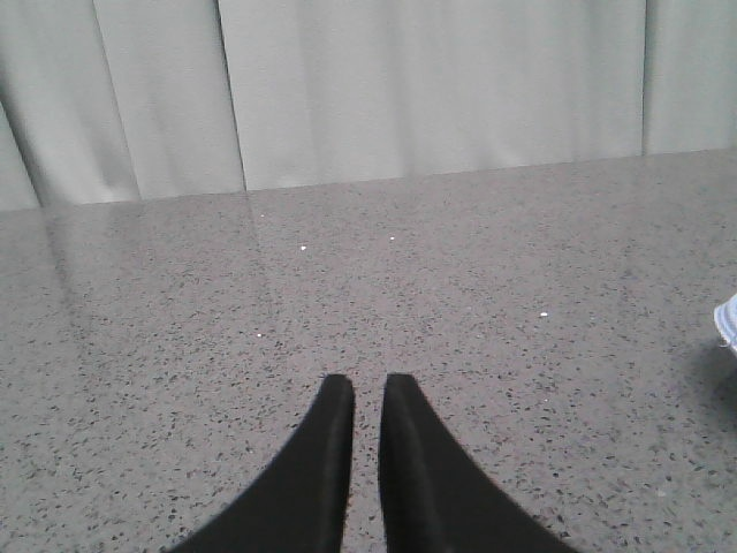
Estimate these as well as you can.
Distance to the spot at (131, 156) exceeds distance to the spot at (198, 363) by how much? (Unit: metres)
My estimate is 0.310 m.
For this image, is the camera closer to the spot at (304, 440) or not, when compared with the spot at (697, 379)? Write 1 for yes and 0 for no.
1
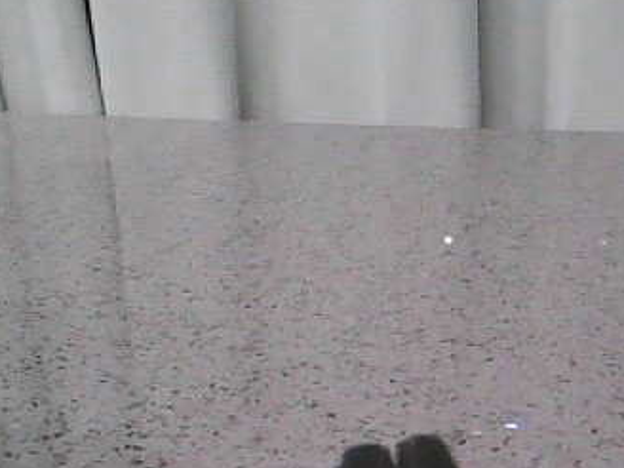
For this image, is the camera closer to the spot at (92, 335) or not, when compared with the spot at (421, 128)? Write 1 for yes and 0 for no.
1
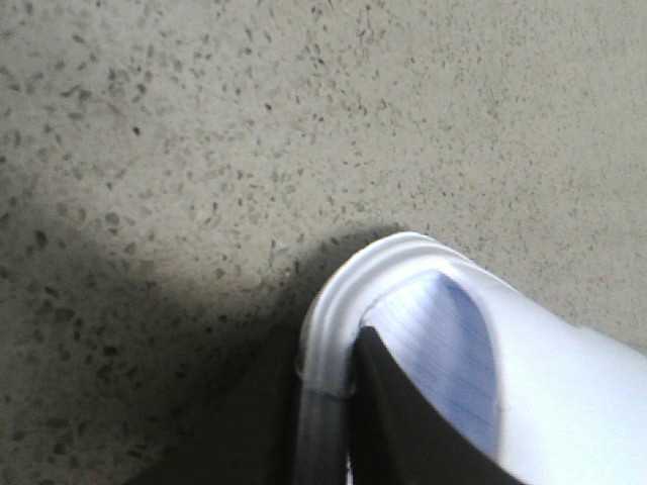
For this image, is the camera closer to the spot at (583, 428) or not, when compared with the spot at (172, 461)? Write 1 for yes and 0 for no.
0
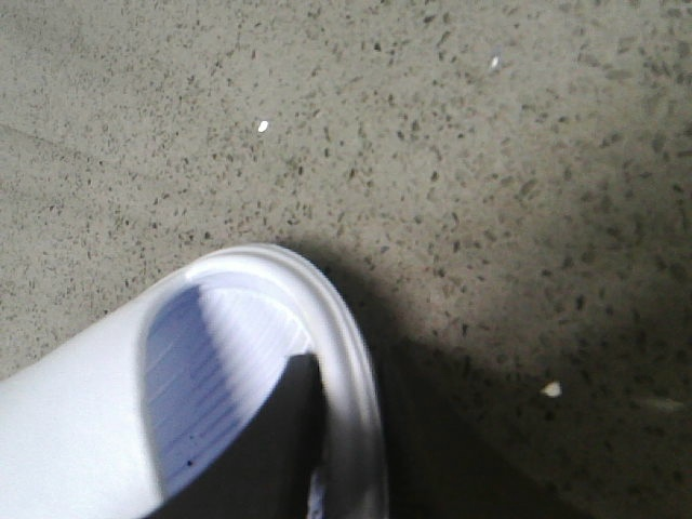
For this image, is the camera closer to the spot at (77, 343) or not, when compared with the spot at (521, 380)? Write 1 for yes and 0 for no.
0
